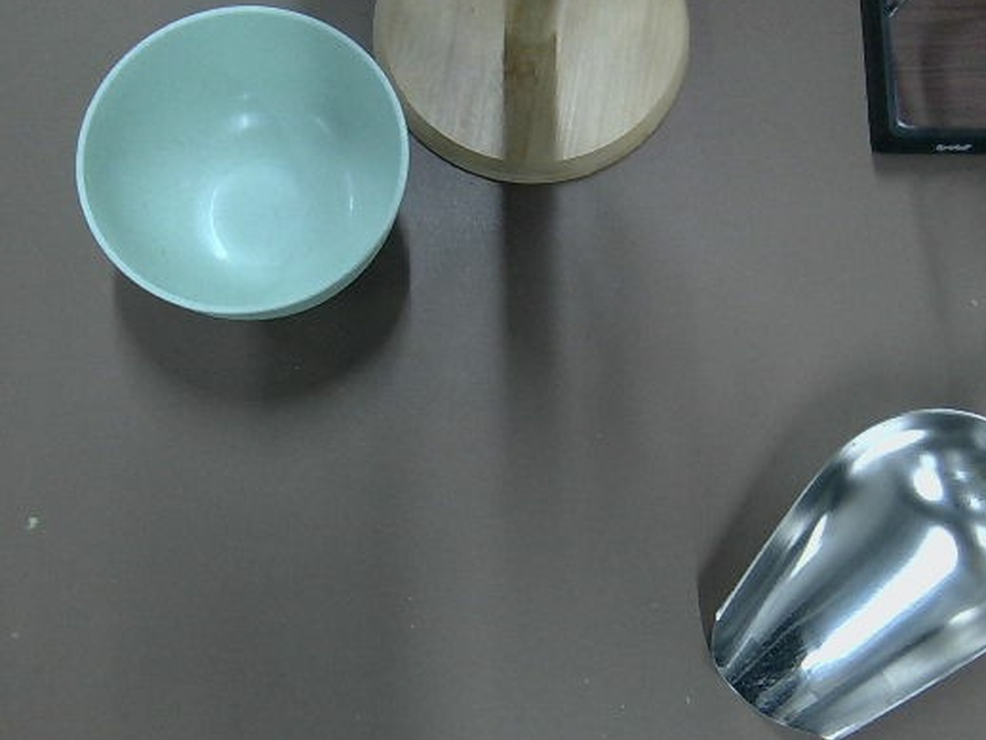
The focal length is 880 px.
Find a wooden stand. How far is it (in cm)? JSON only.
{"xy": [526, 84], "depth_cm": 41.0}
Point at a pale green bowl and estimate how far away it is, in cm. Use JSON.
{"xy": [242, 158], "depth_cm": 40.3}
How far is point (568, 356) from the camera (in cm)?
40.0
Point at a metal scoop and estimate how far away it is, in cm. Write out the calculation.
Location: (920, 548)
Edge pixels: (844, 447), (978, 655)
Apparent size = √((978 − 844)² + (655 − 447)²) = 247 px
Actual size ≈ 9.7 cm
Distance from the camera = focal length × actual size ÷ apparent size = 880 × 9.7 ÷ 247 = 34.6 cm
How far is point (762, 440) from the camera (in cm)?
39.4
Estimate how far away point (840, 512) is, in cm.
36.3
